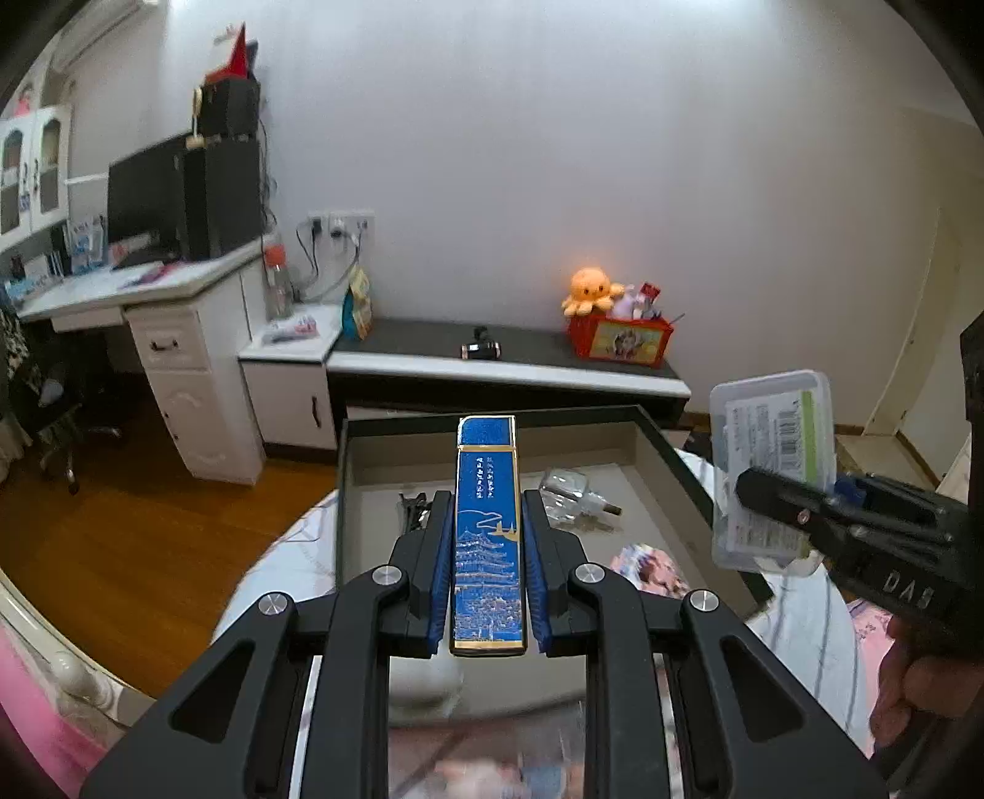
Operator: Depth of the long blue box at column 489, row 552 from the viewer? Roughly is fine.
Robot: 9 centimetres
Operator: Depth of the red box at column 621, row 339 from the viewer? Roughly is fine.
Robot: 120 centimetres
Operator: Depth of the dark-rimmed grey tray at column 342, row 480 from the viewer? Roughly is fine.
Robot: 25 centimetres
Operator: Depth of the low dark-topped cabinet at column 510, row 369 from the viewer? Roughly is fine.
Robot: 113 centimetres
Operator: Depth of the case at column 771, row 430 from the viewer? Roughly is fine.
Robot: 13 centimetres
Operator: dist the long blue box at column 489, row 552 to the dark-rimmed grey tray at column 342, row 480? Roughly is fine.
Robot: 19 centimetres
